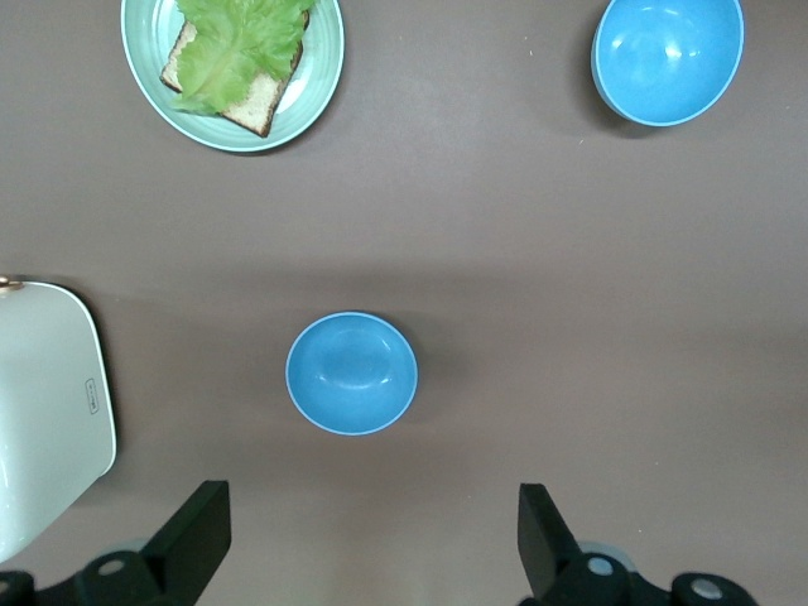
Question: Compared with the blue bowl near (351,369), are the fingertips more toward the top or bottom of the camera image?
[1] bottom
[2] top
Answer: 1

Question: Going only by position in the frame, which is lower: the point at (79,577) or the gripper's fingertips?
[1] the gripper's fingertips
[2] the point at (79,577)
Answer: 2

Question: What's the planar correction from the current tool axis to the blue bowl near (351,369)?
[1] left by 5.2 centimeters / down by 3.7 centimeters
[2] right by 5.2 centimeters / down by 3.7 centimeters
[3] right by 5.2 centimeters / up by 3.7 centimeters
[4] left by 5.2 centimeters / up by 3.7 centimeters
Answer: 1

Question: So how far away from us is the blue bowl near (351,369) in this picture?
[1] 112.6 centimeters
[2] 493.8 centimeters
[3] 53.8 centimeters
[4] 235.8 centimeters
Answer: 3

